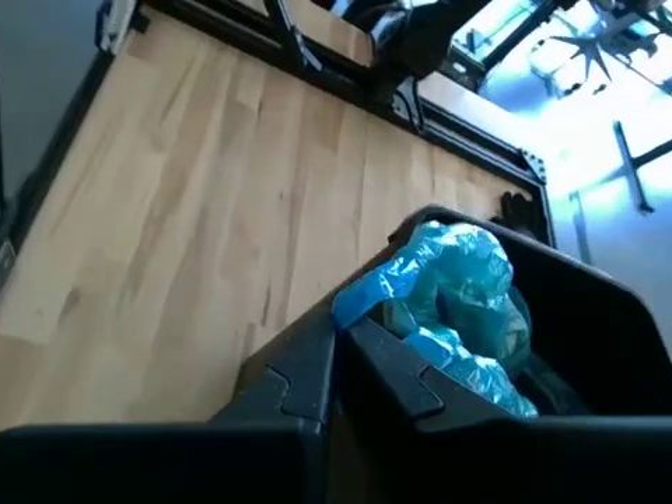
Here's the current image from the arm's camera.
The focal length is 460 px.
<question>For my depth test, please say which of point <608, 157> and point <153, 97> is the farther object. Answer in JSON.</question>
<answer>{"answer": "point <608, 157>"}</answer>
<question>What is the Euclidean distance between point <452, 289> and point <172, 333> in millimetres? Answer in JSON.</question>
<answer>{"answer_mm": 364}</answer>
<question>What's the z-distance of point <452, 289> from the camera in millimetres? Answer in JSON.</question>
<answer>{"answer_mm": 137}</answer>
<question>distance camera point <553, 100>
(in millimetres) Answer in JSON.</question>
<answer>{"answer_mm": 3165}</answer>
